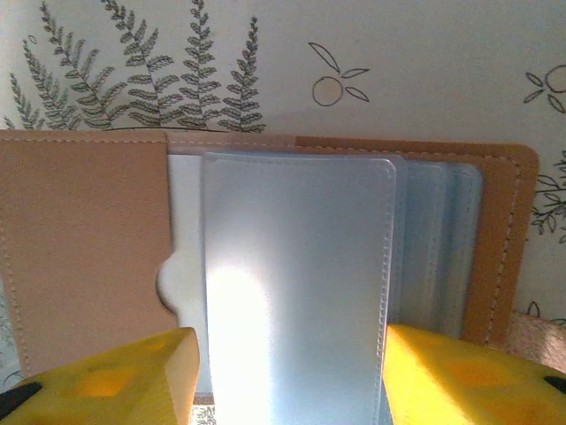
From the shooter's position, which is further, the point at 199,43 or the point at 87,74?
the point at 87,74

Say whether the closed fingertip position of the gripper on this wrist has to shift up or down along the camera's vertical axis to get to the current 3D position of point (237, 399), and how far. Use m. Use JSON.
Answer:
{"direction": "down", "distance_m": 0.025}

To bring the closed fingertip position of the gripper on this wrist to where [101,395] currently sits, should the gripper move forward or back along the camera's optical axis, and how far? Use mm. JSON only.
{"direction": "back", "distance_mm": 31}

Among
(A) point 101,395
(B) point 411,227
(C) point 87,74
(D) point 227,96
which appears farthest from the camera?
(C) point 87,74

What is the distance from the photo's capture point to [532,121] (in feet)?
0.25

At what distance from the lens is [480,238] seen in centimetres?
8.3

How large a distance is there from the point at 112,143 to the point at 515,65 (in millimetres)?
110

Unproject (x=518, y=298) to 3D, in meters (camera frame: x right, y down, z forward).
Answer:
(0.058, 0.021, 0.085)

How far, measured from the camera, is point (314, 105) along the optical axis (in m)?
0.10

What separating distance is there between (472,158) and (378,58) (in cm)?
3.4

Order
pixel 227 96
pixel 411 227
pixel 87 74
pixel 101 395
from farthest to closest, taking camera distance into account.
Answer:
pixel 87 74, pixel 227 96, pixel 411 227, pixel 101 395

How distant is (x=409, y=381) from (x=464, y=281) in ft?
0.10

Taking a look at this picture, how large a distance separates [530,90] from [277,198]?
0.06m

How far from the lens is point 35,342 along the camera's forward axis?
0.12m

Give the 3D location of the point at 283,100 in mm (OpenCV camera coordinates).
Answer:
(-1, -32, 100)

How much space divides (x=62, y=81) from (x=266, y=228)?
11.3 centimetres

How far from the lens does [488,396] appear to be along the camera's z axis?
5.8 cm

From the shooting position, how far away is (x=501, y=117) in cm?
7.8

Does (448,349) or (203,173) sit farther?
(203,173)

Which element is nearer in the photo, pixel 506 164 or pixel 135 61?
pixel 506 164

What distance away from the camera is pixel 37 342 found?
122 mm

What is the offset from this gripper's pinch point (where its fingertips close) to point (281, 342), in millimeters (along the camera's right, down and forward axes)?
(-2, 1, 5)

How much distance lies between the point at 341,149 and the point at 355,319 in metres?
0.05

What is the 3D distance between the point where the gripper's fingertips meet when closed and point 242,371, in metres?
0.02

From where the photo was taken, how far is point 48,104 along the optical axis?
144mm

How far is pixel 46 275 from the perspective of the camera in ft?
0.38

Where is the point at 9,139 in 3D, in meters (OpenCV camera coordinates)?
(-0.085, -0.022, 0.105)
